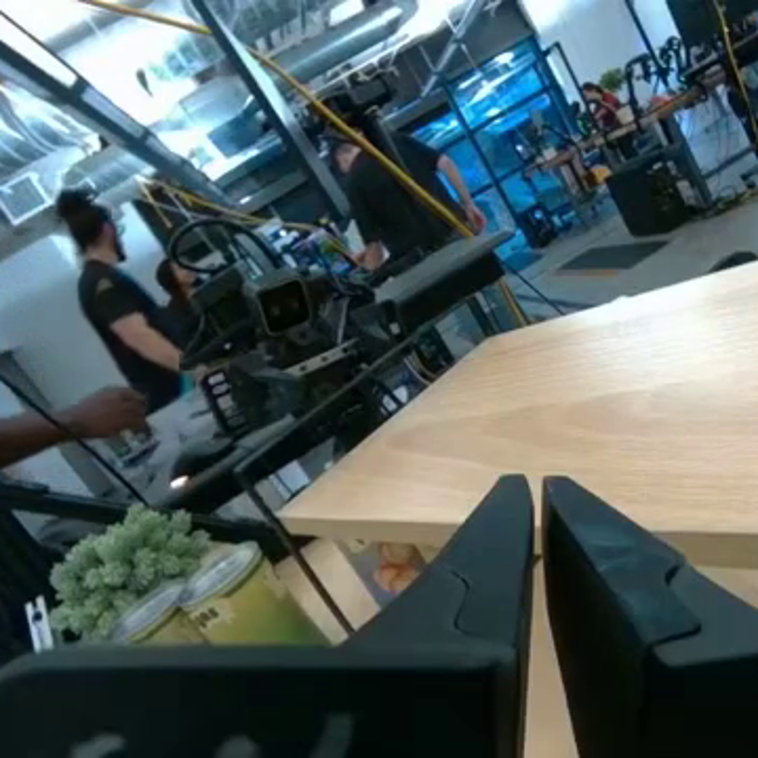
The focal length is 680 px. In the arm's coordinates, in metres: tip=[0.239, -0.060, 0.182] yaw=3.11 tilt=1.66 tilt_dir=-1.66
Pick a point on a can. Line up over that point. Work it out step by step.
Can: at (241, 607)
Spot straight below the gripper: (670, 726)
Gap right in the image: about -0.266 m
Gap up in the image: about 0.327 m
Image right, in the arm's axes = (cos(yaw), sin(yaw)) = (cos(3.11), sin(3.11)) = (-1.000, 0.032)
Image up, in the arm's axes = (-sin(yaw), cos(yaw)) = (-0.032, -1.000)
Move = gap right * image right + gap up * image up = -0.266 * (-1.000, 0.032) + 0.327 * (-0.032, -1.000) = (0.256, -0.336) m
Goal = tip + move = (0.239, -0.060) + (0.256, -0.336) = (0.495, -0.396) m
Length of the move = sqrt(0.256^2 + (-0.336)^2) = 0.422 m
Lined up before moving (within 0.02 m)? 0.422 >= 0.02, so no
